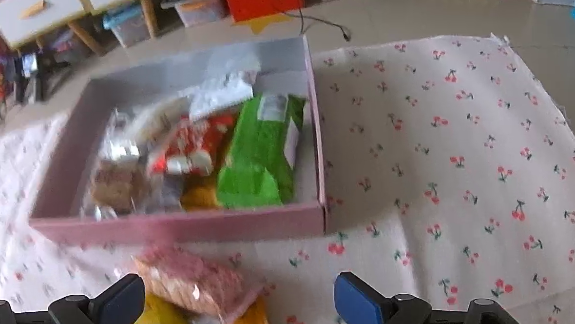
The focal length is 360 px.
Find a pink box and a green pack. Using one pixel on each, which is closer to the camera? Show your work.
Pink box: pixel (286, 69), depth ≈ 35.3 cm
Green pack: pixel (257, 172), depth ≈ 25.1 cm
Depths: 25.1 < 35.3
Closer to the camera: green pack
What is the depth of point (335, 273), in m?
0.237
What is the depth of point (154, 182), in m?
0.279
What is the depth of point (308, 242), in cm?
25.5
